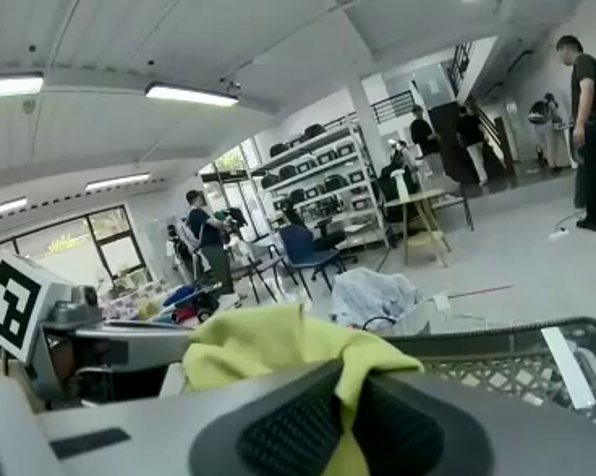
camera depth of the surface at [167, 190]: 5.39 m
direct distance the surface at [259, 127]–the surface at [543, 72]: 5.30 m
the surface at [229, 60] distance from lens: 2.51 m
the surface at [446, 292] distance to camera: 1.61 m
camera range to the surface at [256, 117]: 4.21 m
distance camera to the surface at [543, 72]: 2.43 m
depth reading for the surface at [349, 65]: 3.26 m
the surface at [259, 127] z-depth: 4.41 m
